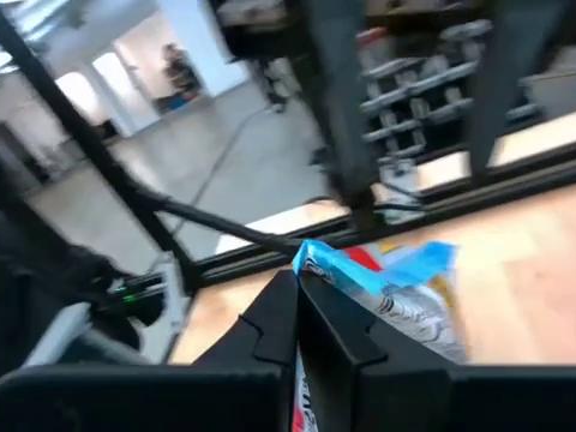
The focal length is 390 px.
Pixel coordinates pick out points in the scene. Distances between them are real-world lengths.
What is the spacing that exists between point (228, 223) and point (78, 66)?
5559 millimetres

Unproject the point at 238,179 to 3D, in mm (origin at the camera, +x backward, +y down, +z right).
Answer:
(-3436, -324, -449)

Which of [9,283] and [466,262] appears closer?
[466,262]

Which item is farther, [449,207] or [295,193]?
[295,193]

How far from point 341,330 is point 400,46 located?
6.27 inches

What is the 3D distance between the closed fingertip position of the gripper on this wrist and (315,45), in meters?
0.096

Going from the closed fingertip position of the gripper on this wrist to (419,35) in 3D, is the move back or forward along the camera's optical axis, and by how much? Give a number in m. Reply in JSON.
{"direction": "forward", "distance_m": 0.068}

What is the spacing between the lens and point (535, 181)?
56.8 centimetres

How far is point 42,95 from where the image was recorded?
0.569 meters

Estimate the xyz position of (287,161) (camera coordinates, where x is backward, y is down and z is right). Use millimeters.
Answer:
(-3231, -451, -12)

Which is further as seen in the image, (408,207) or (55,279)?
(55,279)

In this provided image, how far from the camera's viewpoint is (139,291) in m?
0.854

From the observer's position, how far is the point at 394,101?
2.112m

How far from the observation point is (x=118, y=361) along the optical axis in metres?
1.150

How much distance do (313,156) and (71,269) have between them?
2379 mm

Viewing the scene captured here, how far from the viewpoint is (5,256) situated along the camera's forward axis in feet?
3.537

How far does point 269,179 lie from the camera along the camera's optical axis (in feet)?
10.213

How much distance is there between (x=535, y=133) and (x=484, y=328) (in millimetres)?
396

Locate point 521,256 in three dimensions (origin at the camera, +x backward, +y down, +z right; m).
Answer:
(-0.499, 0.050, 0.286)

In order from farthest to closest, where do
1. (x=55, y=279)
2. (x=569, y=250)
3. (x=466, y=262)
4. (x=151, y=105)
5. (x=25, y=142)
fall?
(x=151, y=105), (x=25, y=142), (x=55, y=279), (x=466, y=262), (x=569, y=250)

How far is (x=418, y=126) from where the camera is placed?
7.089 feet

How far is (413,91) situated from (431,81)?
0.315 ft

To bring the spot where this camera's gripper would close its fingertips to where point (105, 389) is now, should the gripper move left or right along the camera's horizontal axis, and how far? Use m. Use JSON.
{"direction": "left", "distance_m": 0.018}

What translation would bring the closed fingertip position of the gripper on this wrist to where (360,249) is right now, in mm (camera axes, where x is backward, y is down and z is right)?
(-534, 35, 115)

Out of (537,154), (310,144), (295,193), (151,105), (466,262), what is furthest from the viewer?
(151,105)

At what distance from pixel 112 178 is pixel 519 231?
62.0cm

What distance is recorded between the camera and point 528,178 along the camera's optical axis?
0.585m
